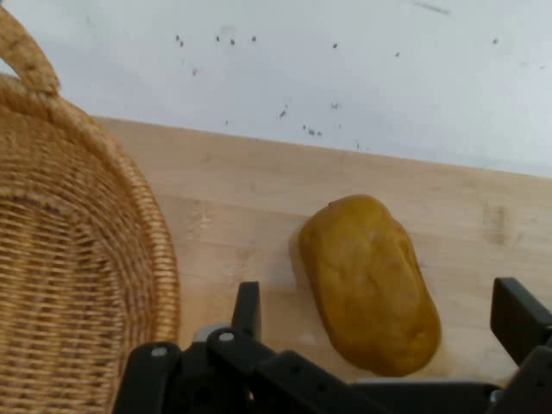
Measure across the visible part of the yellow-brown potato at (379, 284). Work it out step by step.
Actual size ≈ 5.3 cm
Opposite edges: (317, 308), (419, 270)
Size in pixels = √((419 - 317)² + (308 - 270)²) = 109 px
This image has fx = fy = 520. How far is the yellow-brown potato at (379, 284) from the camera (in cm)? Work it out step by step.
Depth = focal length × actual size / size in pixels = 520 × 5.3 / 109 = 25.3 cm
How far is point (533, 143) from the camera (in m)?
0.333
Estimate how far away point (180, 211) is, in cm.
31.3
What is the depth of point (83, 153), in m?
0.279
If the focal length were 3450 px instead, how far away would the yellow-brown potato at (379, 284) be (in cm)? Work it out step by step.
Depth = focal length × actual size / size in pixels = 3450 × 5.3 / 109 = 167.8 cm
